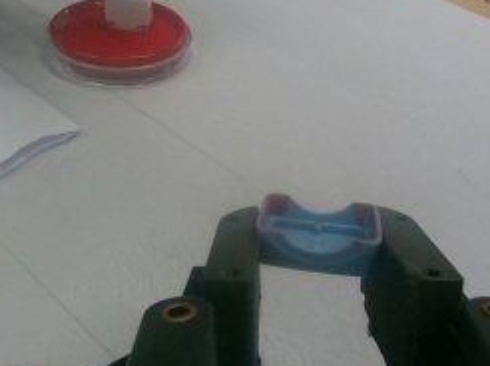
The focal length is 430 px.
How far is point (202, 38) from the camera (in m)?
0.278
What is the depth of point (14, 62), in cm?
23.6
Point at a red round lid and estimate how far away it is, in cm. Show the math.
Location: (100, 44)
Edge pixels: (50, 27), (187, 41)
Span in the image = sqrt((187 - 50)**2 + (41 - 27)**2) = 138 px
Actual span ~ 7.5 cm
Distance = focal length * actual span / span in the image = 430 * 7.5 / 138 = 23.4 cm
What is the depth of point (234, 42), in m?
0.281
